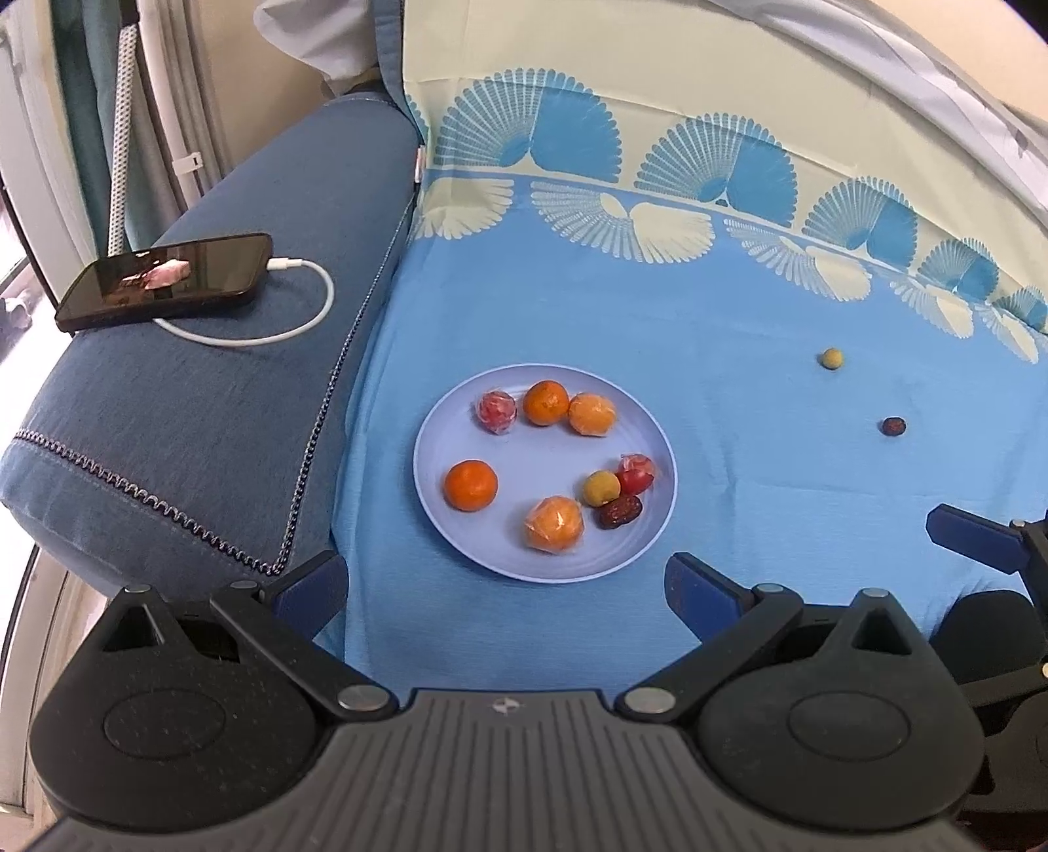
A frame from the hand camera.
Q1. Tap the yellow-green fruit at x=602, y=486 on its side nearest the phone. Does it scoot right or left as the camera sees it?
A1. right

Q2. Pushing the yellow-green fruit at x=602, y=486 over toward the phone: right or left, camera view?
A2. left

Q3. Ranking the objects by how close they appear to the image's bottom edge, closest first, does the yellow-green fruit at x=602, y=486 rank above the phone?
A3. yes

